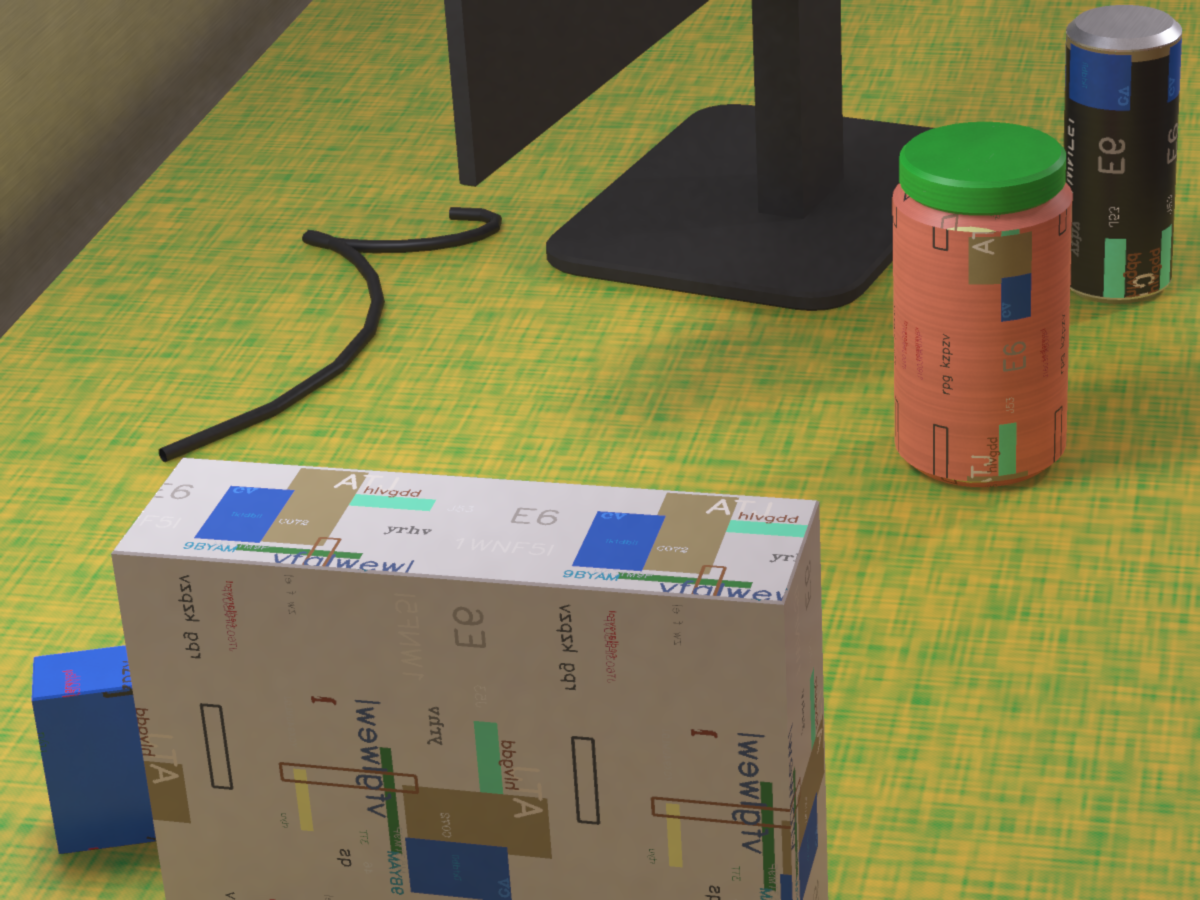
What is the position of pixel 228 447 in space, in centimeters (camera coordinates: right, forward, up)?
(-16.8, 129.5, 0.1)

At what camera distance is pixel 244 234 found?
1.505m

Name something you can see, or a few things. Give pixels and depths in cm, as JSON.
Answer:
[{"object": "can", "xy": [1122, 150], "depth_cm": 133.3}, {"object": "monitor", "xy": [704, 168], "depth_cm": 152.3}]

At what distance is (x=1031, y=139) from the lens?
119.3 cm

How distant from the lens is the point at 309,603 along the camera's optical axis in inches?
34.87

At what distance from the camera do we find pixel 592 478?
1251 millimetres

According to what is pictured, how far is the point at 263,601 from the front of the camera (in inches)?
35.02

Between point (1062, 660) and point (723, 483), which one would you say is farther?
point (723, 483)

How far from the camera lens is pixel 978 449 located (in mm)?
1210

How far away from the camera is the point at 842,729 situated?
106.9 cm

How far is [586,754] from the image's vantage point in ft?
2.915

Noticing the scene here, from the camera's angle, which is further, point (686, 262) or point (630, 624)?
point (686, 262)

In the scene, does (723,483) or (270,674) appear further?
(723,483)

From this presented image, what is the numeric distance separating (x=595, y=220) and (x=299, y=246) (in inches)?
6.09

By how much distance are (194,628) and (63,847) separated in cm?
16.4

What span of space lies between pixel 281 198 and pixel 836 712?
583 millimetres

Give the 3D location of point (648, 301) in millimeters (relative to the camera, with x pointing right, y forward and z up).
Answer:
(24, 1406, 73)

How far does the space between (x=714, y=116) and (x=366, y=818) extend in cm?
74.5
